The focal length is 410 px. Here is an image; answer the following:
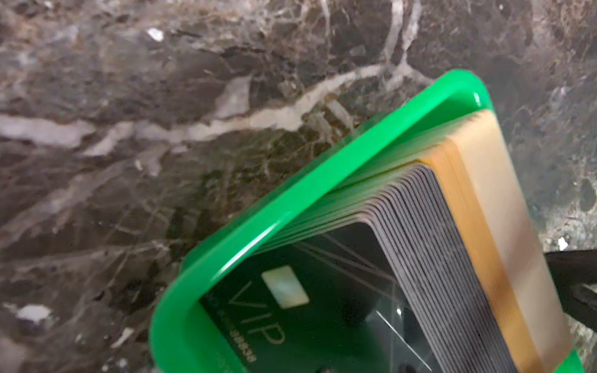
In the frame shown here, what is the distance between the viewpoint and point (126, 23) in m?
0.107

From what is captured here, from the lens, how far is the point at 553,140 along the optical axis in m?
0.182

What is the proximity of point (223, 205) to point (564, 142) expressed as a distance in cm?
16.7

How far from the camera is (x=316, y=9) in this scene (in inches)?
4.97

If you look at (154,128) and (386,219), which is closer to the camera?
(386,219)

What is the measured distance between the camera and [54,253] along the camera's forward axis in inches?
4.22

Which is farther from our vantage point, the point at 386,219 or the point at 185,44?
the point at 185,44

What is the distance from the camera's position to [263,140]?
0.407 feet

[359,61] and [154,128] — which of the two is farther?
[359,61]

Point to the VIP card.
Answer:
(294,327)

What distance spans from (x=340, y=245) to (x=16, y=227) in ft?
0.237

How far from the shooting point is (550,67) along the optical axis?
17.7 cm

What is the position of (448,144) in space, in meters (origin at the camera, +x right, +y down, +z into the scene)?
(0.038, -0.010, 0.099)

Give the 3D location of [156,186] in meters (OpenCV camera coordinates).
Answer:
(-0.035, 0.000, 0.114)

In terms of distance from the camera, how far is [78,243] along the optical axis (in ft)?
0.357

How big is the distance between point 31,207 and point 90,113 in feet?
0.077

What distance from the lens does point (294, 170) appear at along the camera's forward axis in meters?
0.129

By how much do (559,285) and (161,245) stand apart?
0.131m
